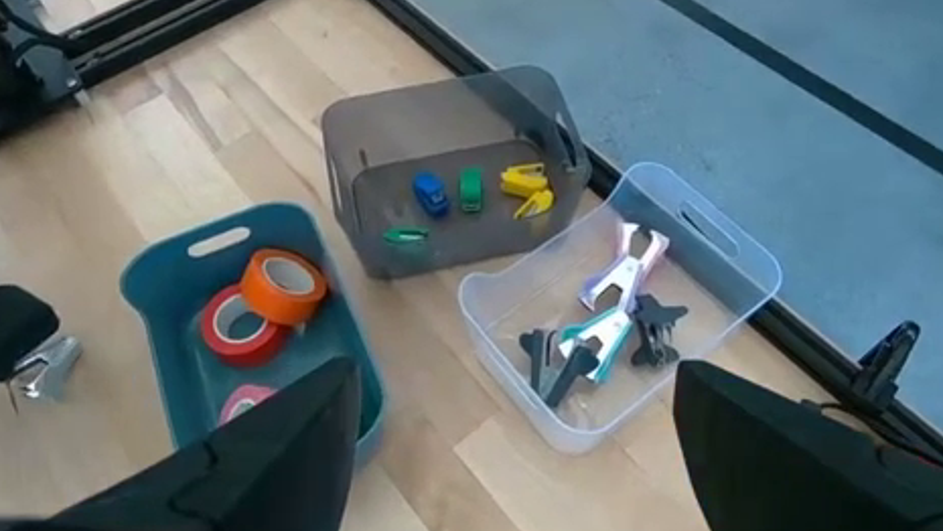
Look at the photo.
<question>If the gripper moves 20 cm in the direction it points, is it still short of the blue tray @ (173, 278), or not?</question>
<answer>Yes.</answer>
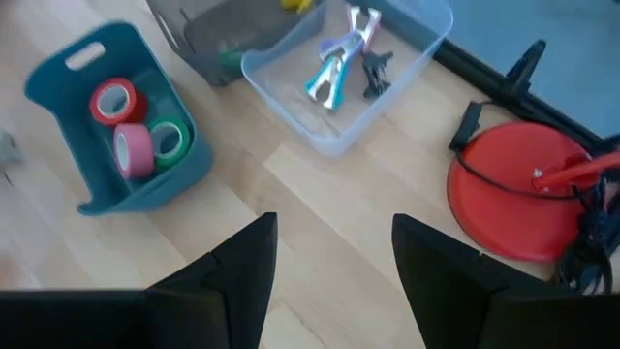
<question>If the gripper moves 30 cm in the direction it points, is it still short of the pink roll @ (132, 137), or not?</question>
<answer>No.</answer>
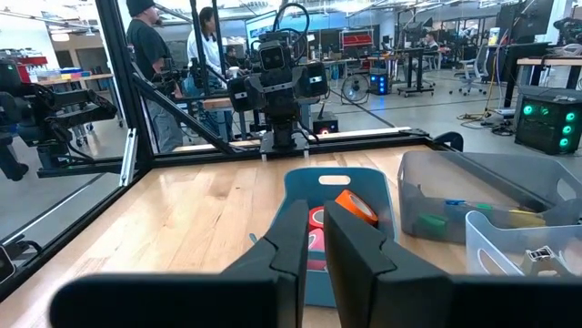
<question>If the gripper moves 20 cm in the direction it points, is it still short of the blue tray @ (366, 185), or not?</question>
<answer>Yes.</answer>
